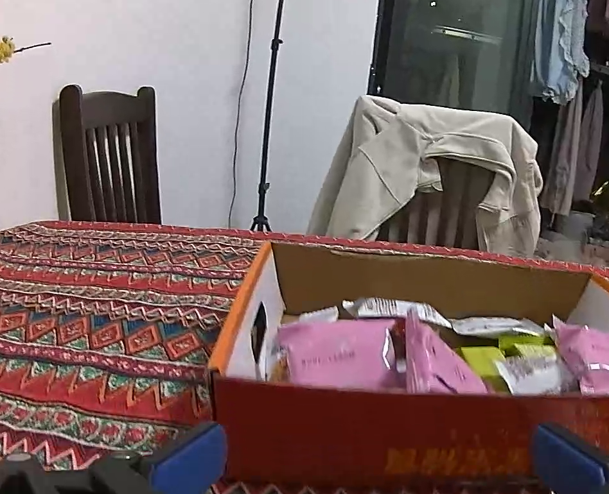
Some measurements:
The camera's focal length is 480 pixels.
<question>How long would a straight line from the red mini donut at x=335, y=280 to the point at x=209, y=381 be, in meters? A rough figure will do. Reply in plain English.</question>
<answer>I can't find the red mini donut in this picture.</answer>
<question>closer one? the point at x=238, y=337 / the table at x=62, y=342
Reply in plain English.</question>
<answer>Depth-wise, of the point at x=238, y=337 and the table at x=62, y=342, the nearer is the point at x=238, y=337.</answer>
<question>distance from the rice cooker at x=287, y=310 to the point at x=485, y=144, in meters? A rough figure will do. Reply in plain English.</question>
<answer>I don't see any rice cooker in this image.</answer>
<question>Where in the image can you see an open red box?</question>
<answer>x=385, y=439</answer>
